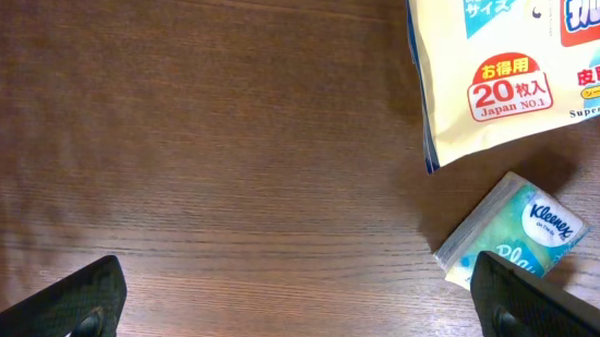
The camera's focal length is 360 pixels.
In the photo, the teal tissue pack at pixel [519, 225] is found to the right of the gripper.
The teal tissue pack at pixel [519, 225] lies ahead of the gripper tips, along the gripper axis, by 0.092 meters.
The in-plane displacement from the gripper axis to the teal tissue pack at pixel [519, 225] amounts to 0.126 meters to the right and 0.057 meters down.
